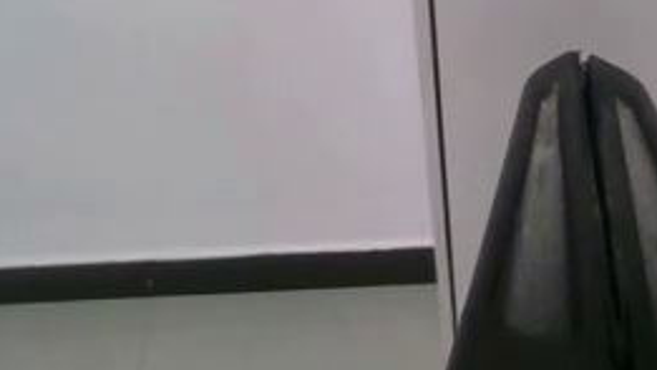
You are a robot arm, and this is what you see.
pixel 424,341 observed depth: 117 centimetres
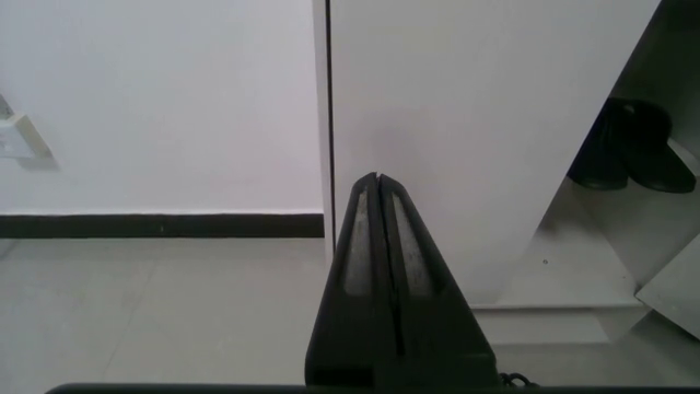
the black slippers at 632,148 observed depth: 51 centimetres
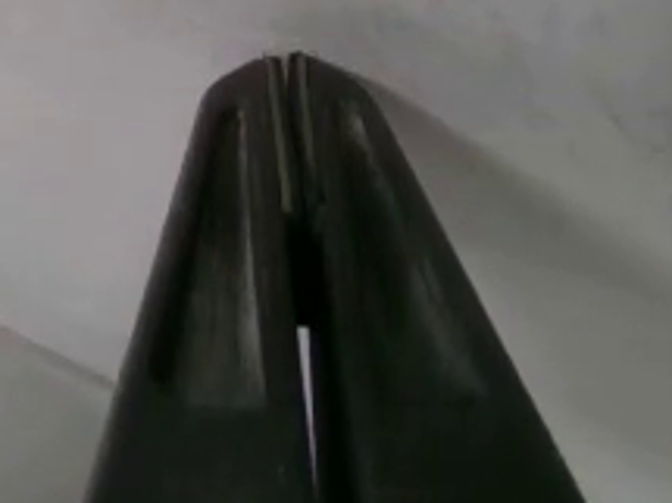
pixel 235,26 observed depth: 14 centimetres
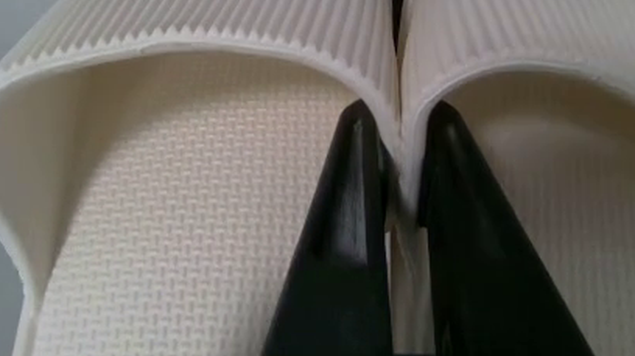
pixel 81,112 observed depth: 15 centimetres
